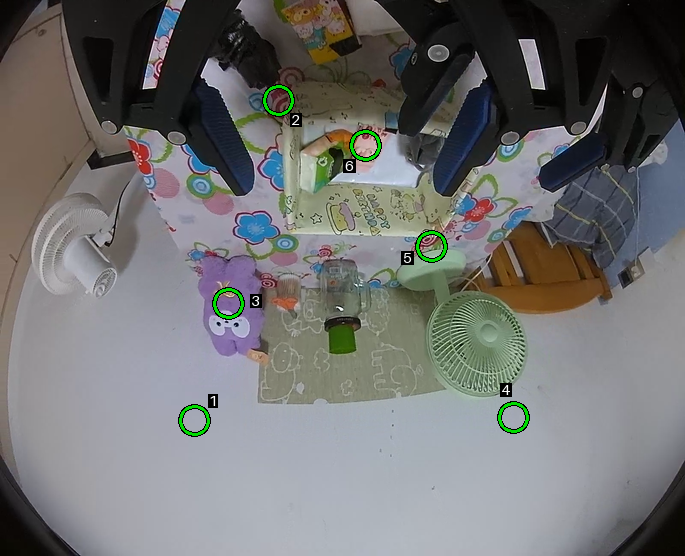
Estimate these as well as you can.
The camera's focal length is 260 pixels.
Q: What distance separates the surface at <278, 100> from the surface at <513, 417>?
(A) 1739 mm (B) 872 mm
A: B
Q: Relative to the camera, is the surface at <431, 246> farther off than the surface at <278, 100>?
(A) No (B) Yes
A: B
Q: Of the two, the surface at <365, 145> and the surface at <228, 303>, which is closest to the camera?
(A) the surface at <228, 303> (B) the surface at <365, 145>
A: B
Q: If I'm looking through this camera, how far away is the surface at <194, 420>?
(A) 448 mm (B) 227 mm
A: A
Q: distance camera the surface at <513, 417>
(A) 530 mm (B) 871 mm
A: A
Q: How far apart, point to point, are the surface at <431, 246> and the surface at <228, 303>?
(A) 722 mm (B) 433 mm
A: B
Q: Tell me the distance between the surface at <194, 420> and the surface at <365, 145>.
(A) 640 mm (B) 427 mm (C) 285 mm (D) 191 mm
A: A
